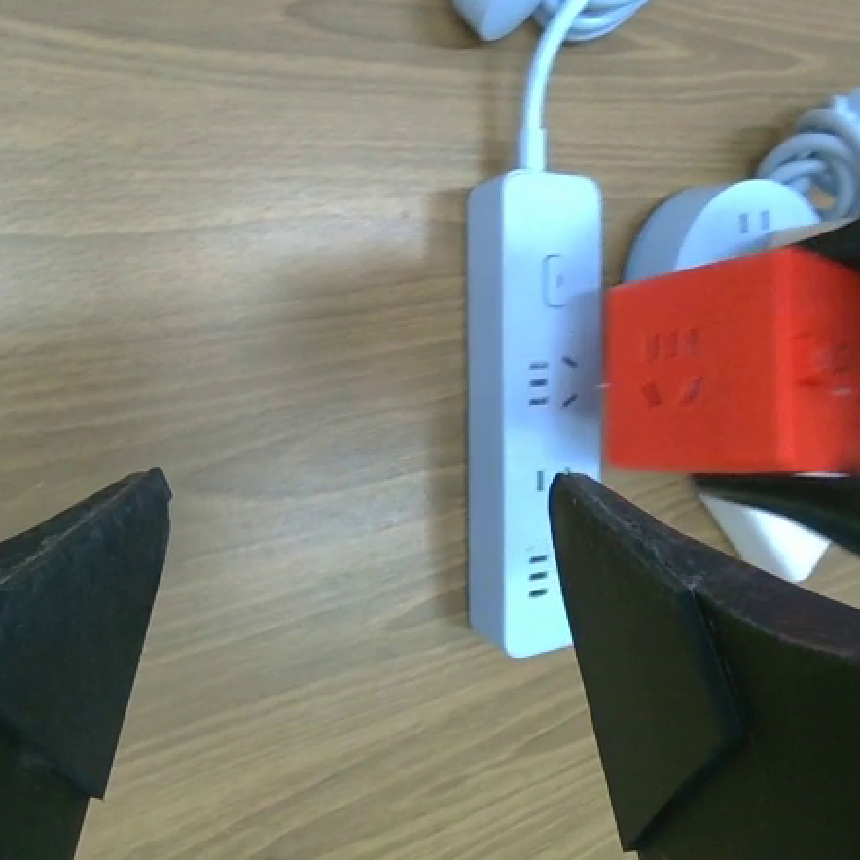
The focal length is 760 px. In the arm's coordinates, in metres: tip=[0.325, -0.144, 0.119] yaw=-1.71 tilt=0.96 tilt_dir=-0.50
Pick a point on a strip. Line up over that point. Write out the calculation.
Strip: at (536, 452)
Where the gripper would land: (218, 450)
Offset right in the picture: about 0.106 m
Offset up in the picture: about -0.003 m
Picture right, in the arm's axes = (cos(yaw), sin(yaw)) = (cos(-1.71), sin(-1.71)) = (-0.139, -0.990)
Picture up, in the arm's axes = (-sin(yaw), cos(yaw)) = (0.990, -0.139)
Move = offset right * picture right + offset up * picture up = 0.106 * (-0.139, -0.990) + (-0.003) * (0.990, -0.139) = (-0.018, -0.105) m
New position = tip + move = (0.325, -0.144) + (-0.018, -0.105) = (0.307, -0.249) m
Length of the move = sqrt((-0.018)^2 + (-0.105)^2) = 0.107 m
Lined up already (within 0.02 m)? 0.107 >= 0.02, so no
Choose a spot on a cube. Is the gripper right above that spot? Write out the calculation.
Cube: at (744, 360)
Where the gripper would land: (218, 450)
Offset right in the picture: about 0.113 m
Offset up in the picture: about 0.026 m
Picture right, in the arm's axes = (cos(yaw), sin(yaw)) = (cos(-1.71), sin(-1.71)) = (-0.139, -0.990)
Picture up, in the arm's axes = (-sin(yaw), cos(yaw)) = (0.990, -0.139)
Move = offset right * picture right + offset up * picture up = 0.113 * (-0.139, -0.990) + 0.026 * (0.990, -0.139) = (0.010, -0.115) m
New position = tip + move = (0.325, -0.144) + (0.010, -0.115) = (0.335, -0.259) m
Length of the move = sqrt(0.010^2 + (-0.115)^2) = 0.115 m
Lined up (within 0.02 m)? 0.115 >= 0.02, so no
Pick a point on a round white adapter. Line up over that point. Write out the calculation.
Round white adapter: at (732, 228)
Where the gripper would land: (218, 450)
Offset right in the picture: about 0.200 m
Offset up in the picture: about 0.084 m
Picture right, in the arm's axes = (cos(yaw), sin(yaw)) = (cos(-1.71), sin(-1.71)) = (-0.139, -0.990)
Picture up, in the arm's axes = (-sin(yaw), cos(yaw)) = (0.990, -0.139)
Move = offset right * picture right + offset up * picture up = 0.200 * (-0.139, -0.990) + 0.084 * (0.990, -0.139) = (0.055, -0.210) m
New position = tip + move = (0.325, -0.144) + (0.055, -0.210) = (0.380, -0.354) m
Length of the move = sqrt(0.055^2 + (-0.210)^2) = 0.217 m
Lined up already (within 0.02 m)? 0.217 >= 0.02, so no
